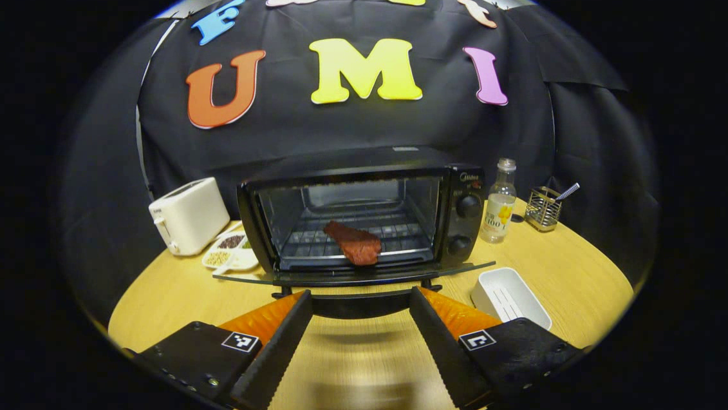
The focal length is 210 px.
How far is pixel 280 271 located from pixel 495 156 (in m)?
0.755

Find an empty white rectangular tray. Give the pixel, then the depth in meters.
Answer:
(510, 297), 0.213 meters

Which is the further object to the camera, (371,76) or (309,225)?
(371,76)

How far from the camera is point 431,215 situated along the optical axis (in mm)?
278

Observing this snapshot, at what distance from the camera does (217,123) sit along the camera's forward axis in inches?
19.09

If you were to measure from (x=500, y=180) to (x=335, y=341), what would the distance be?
1.289 feet

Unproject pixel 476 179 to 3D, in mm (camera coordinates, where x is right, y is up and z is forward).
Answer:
(139, 36, 227)

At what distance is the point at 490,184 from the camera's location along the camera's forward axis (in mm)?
646

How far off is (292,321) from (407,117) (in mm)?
610

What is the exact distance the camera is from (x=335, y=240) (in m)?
0.329

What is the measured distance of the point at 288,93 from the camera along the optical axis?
0.495 m

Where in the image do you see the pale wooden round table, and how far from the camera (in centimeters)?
(353,362), 16.4 centimeters

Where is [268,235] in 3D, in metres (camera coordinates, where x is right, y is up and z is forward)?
(-0.142, -0.051, 0.280)

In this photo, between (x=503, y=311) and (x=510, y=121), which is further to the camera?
(x=510, y=121)

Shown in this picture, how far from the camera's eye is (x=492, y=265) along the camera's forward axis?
28.4 centimetres

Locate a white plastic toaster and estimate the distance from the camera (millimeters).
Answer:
[188, 216], 349 millimeters

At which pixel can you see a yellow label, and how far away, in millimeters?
(500,202), 317 millimeters

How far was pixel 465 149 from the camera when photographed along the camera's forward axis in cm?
59.6

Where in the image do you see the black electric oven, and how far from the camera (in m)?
(365,218), 0.409 m

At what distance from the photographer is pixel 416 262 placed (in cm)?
28.4

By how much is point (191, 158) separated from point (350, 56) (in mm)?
641
